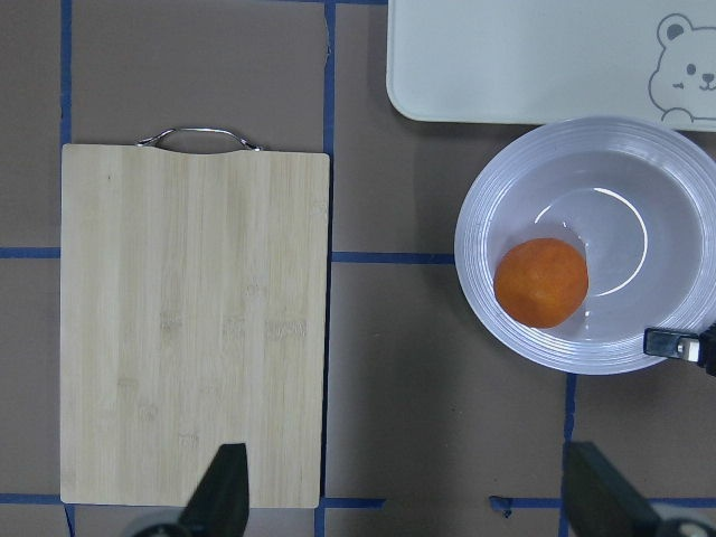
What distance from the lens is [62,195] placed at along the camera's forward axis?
46.1 centimetres

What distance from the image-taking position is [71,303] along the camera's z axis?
467 mm

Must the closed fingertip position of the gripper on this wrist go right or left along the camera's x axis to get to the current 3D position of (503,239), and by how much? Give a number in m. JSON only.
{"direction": "right", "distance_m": 0.115}

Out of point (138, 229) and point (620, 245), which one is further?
point (620, 245)

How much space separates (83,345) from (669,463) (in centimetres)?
57.3

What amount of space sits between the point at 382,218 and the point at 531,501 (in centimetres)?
31.4

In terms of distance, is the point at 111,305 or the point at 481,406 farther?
the point at 481,406

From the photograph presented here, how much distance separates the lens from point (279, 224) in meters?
0.469

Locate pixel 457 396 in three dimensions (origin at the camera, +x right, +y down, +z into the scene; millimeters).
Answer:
(91, 125, 500)

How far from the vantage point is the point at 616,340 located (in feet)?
1.587

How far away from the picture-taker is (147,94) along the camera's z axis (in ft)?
1.553

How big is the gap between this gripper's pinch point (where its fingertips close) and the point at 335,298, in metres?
0.333

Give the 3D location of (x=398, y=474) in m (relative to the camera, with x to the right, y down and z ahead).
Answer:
(0.035, 0.201, 0.502)

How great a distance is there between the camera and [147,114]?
0.474 m

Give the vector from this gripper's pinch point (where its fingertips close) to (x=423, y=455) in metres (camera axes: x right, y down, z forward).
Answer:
(0.047, 0.124, 0.342)

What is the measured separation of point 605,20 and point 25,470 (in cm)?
69.3

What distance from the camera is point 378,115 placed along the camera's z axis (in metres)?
0.482

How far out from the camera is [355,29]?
47.6cm

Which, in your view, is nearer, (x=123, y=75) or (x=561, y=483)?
(x=123, y=75)

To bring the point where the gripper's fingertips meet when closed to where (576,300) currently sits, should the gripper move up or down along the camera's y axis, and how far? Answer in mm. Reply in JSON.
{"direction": "up", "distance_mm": 30}

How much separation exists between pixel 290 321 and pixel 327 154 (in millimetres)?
156

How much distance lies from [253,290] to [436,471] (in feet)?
0.817

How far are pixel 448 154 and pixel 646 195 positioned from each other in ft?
0.605

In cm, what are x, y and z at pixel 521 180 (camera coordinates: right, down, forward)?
(14.1, -7.7, 46.0)

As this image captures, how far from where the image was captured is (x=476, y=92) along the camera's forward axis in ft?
1.582
